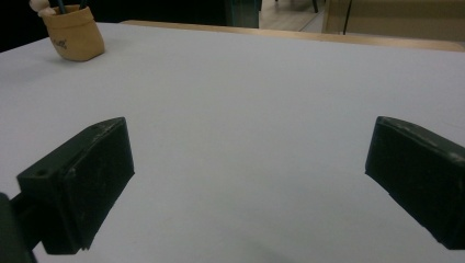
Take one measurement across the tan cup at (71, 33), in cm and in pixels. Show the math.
True span ≈ 8.0 cm
Edges: (51, 42), (95, 23)
Span in the image = √((95 - 51)² + (42 - 23)²) = 48 px
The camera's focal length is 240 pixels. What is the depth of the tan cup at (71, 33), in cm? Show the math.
Depth = focal length · true span / span in the image = 240 · 8.0 / 48 = 40.0 cm
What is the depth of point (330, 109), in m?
0.243
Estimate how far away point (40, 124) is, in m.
0.272
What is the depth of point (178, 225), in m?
0.160
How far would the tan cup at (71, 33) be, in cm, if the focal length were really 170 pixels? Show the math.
Depth = focal length · true span / span in the image = 170 · 8.0 / 48 = 28.3 cm
